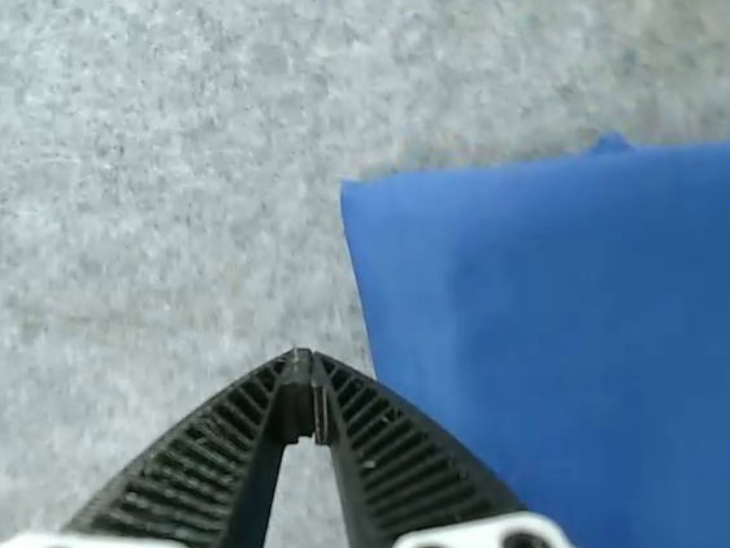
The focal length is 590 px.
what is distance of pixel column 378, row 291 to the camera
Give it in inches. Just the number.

5.6

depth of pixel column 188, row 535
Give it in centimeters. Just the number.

7.8

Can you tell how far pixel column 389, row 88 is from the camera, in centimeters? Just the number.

15.7

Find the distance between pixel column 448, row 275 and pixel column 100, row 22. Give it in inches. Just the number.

4.5

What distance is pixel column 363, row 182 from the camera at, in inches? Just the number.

6.2

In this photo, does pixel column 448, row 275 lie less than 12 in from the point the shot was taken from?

yes

